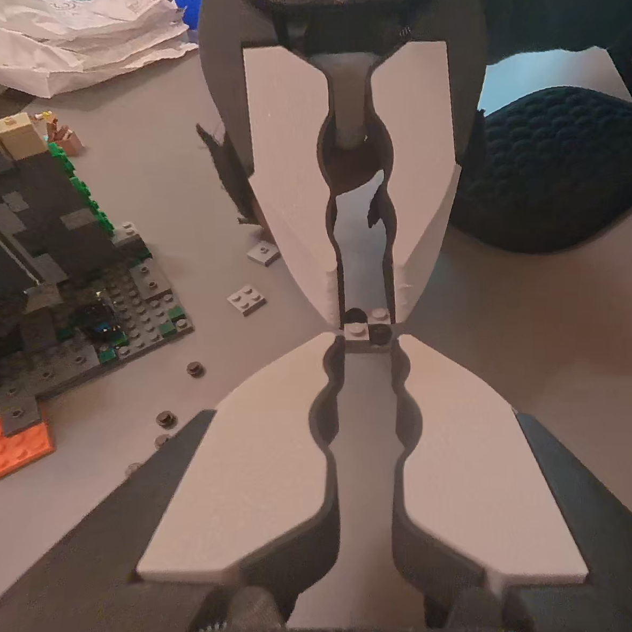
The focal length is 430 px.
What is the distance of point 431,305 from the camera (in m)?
0.237

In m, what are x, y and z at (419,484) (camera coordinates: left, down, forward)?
(-0.019, 0.030, 0.072)

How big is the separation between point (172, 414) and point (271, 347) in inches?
2.29

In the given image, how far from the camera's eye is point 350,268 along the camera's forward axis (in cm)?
26.8

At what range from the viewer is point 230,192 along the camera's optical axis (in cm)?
18.9

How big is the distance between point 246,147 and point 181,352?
0.422 ft

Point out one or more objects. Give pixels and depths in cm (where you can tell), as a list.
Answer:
- grey table (553, 357): 20.0 cm
- black mesh cushion (564, 168)

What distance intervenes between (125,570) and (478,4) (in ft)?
0.609

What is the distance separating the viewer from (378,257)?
27.1cm

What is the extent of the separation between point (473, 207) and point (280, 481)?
0.235m

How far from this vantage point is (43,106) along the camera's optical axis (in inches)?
19.55

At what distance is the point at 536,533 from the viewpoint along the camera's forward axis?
61 millimetres

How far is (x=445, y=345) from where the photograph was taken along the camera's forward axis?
0.217 metres

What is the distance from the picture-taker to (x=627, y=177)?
0.255m

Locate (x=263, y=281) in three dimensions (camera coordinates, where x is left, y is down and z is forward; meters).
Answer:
(0.029, -0.019, 0.272)
